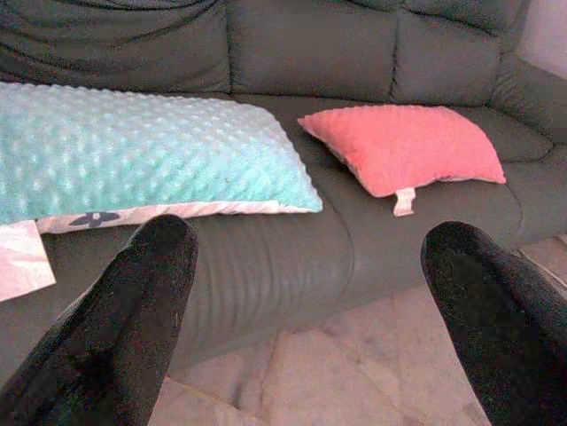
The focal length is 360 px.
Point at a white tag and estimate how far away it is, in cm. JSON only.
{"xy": [402, 209], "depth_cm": 63.8}
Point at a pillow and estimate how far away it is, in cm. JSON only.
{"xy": [399, 148], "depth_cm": 64.2}
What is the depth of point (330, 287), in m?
0.557
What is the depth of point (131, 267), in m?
0.072
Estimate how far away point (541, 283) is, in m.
0.070
